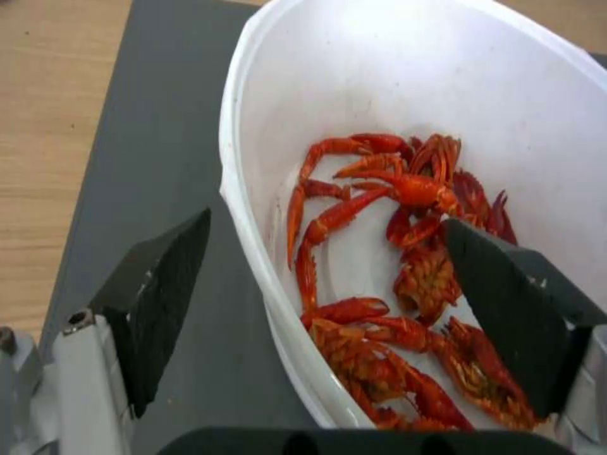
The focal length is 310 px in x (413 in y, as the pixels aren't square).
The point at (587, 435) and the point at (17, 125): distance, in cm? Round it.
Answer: 32 cm
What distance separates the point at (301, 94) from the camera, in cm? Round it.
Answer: 19 cm
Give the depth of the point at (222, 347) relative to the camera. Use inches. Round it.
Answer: 7 in
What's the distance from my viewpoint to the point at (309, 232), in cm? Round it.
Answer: 19 cm
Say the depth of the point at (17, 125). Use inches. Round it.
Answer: 8 in
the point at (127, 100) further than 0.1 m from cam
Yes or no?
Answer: yes
